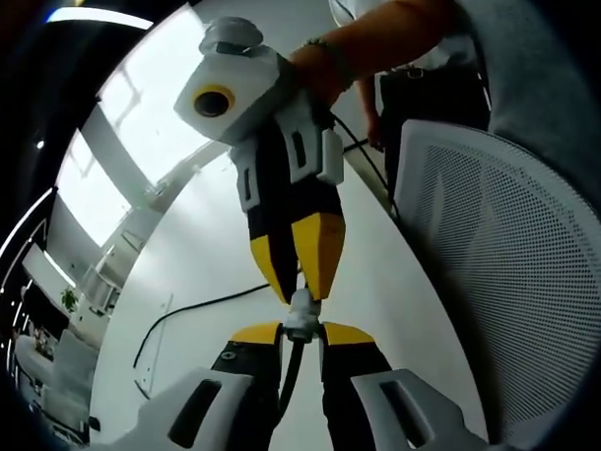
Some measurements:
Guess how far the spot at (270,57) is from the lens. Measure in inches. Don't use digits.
four inches
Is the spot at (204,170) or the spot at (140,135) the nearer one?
the spot at (204,170)
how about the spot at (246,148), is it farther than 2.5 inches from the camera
yes
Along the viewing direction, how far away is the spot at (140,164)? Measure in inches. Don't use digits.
ninety-three inches
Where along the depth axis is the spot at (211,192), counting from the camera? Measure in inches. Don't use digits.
thirty-nine inches
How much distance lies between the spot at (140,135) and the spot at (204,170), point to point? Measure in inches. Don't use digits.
sixty-five inches
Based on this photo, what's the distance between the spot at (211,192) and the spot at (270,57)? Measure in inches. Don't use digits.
thirty-nine inches
